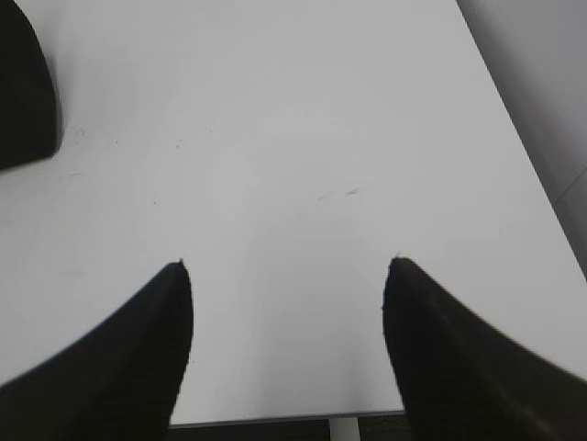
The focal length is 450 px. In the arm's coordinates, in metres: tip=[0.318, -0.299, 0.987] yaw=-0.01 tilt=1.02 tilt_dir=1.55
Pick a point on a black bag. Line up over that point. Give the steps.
Black bag: pixel (29, 133)
Going straight down, the gripper lands at: (282, 428)
Offset right in the image ≈ -0.214 m
Offset up in the image ≈ 0.225 m
Image right, in the arm's axes = (cos(yaw), sin(yaw)) = (cos(-0.01), sin(-0.01)) = (1.000, -0.010)
Image up, in the arm's axes = (-sin(yaw), cos(yaw)) = (0.010, 1.000)
Move = offset right · image right + offset up · image up = -0.214 · (1.000, -0.010) + 0.225 · (0.010, 1.000) = (-0.212, 0.227) m
New position = tip + move = (0.318, -0.299) + (-0.212, 0.227) = (0.106, -0.072) m
Distance to move = √((-0.212)² + 0.227²) = 0.311 m
Already lined up (within 0.02 m)? 0.311 ≥ 0.02, so no
